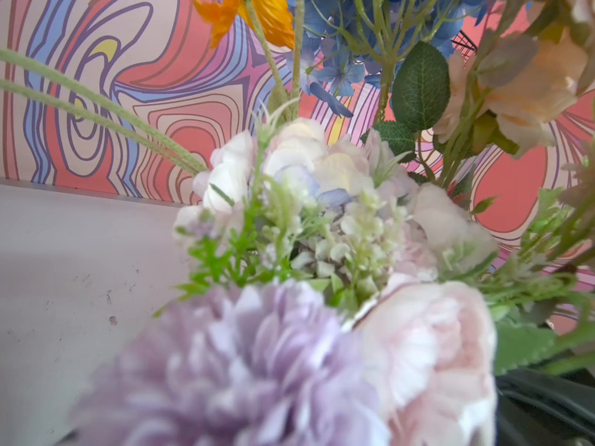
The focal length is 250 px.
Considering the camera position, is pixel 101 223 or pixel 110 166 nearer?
pixel 101 223

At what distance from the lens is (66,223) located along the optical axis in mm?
409

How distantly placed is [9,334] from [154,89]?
0.37m

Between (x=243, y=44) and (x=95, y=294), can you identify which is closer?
(x=95, y=294)

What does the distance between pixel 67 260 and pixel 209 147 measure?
29.3 centimetres

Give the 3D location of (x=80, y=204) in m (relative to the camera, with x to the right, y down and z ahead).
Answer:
(-0.378, -0.031, 0.448)

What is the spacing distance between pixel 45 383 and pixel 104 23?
1.464 ft

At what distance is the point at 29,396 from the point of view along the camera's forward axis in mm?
255

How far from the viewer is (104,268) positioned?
0.38 metres

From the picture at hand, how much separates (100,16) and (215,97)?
0.593 feet

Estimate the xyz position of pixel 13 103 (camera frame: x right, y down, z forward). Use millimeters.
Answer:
(-437, -173, 397)

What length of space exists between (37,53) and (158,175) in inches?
8.88

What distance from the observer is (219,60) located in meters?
0.45

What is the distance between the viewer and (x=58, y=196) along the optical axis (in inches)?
17.36

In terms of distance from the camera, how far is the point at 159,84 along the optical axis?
1.445 ft

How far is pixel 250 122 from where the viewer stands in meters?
0.52

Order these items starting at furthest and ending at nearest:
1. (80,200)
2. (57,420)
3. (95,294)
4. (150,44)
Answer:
(80,200), (150,44), (95,294), (57,420)

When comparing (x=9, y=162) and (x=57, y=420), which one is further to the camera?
(x=9, y=162)

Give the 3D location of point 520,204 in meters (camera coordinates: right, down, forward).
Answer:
(0.598, -0.047, 0.643)

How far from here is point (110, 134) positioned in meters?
0.46

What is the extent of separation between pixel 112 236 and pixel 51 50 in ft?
0.89

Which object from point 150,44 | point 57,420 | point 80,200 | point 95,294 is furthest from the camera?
point 80,200

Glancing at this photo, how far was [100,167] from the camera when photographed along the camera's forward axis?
48.3 cm
